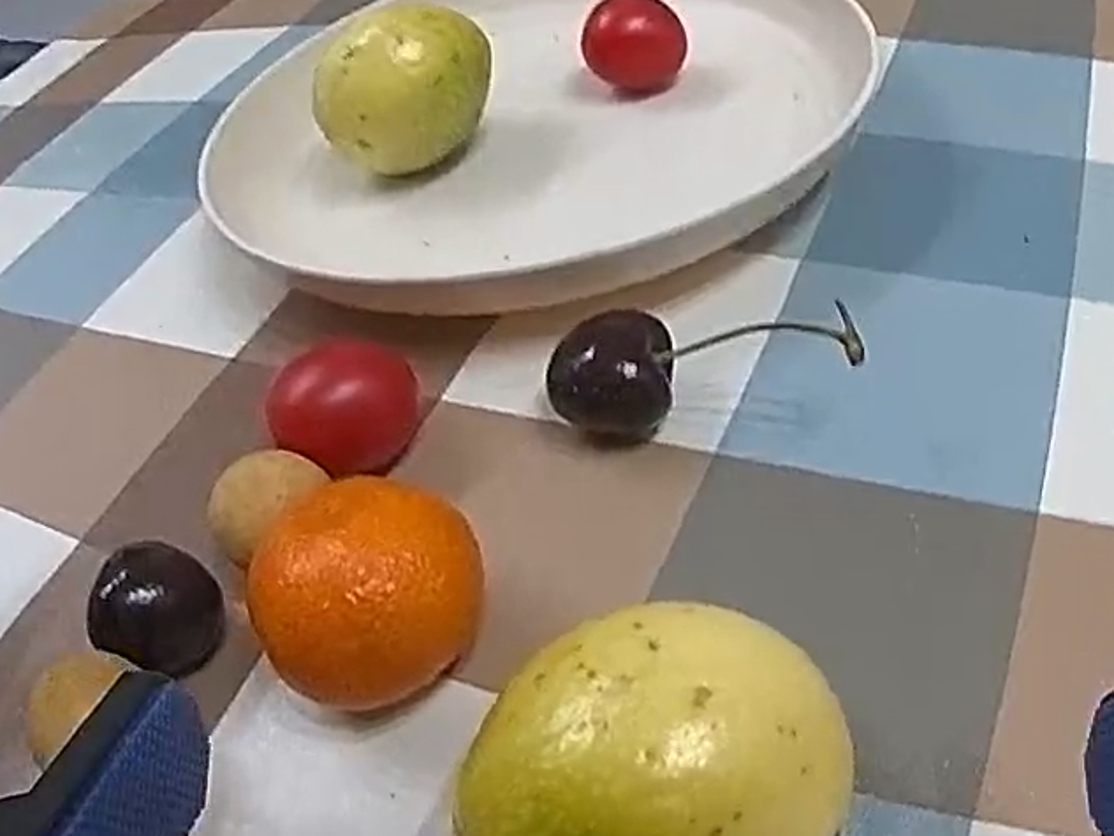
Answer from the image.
Q: To focus on the red tomato located at x=344, y=400 instead of the yellow-green fruit located at x=657, y=782, should a photographer set the lens nearer or farther?
A: farther
Q: Starting at the camera, which would the arm touch after the shorter straight move, the red tomato located at x=344, y=400 or the yellow-green fruit located at x=657, y=782?
A: the yellow-green fruit
Q: If you slide a sheet of paper up over the printed photo from its bottom edge, which of the red tomato located at x=344, y=400 or the yellow-green fruit located at x=657, y=782 gets hidden first?
A: the yellow-green fruit
Q: From which side of the photo should a sideways-moving cover start so that the yellow-green fruit located at x=657, y=782 stays visible longer than the orange located at x=363, y=574, left or right?
A: left
Q: Suppose the yellow-green fruit located at x=657, y=782 is pushed on its left side, camera view. Does it slide toward the orange located at x=363, y=574?
A: no
